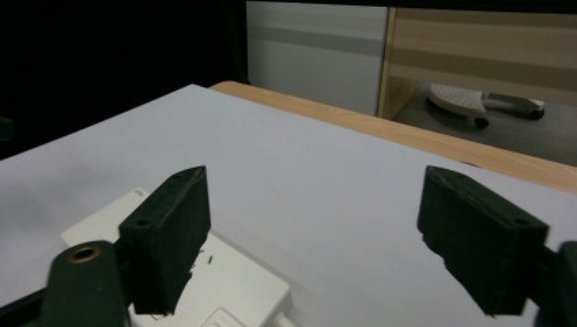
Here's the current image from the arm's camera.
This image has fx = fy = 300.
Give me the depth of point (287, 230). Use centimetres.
29.6 cm, roughly.

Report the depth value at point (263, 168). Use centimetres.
38.5 cm, roughly.

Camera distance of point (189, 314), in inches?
The camera is 8.2 in from point (189, 314).

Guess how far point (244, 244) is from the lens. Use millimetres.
Roughly 285 mm from the viewpoint.

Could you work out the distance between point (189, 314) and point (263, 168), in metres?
0.207 m or so.

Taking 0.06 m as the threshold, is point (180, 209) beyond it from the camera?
Yes

